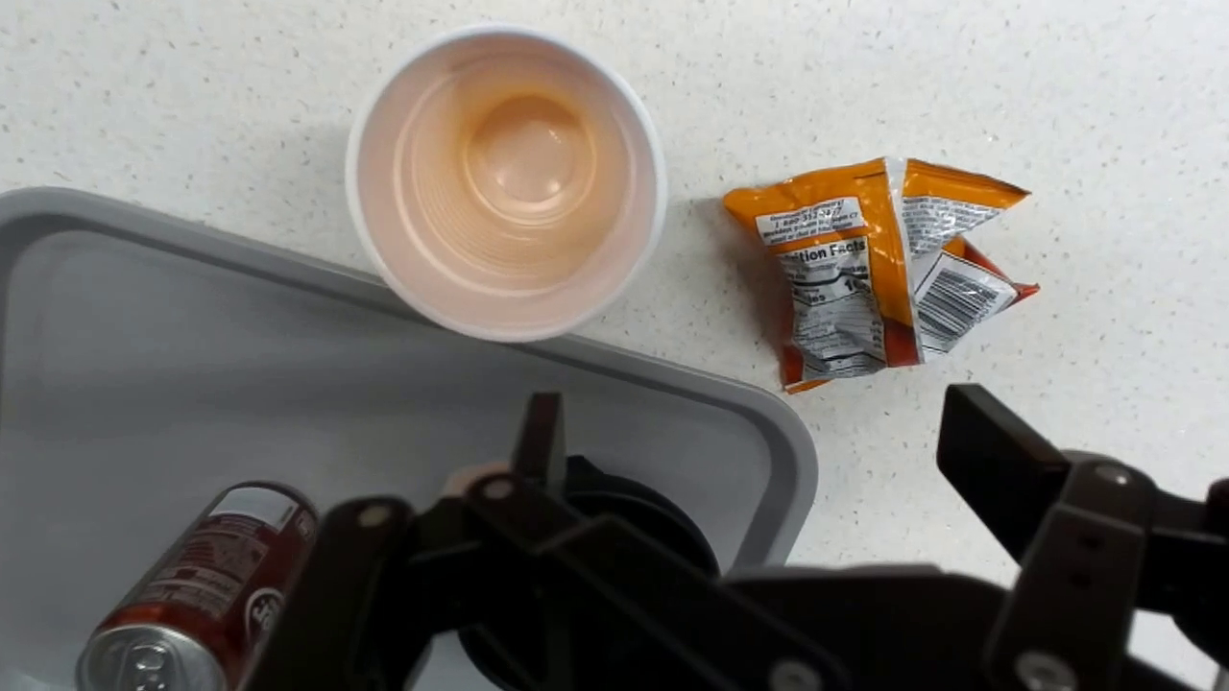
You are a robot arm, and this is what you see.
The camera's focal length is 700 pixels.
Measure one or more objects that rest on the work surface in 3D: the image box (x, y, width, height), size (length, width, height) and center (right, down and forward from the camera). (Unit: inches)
1. orange snack bag: [724, 158, 313, 235], [4.1, 4.1, 2.5], [4.5, -1.4, 12.1] in

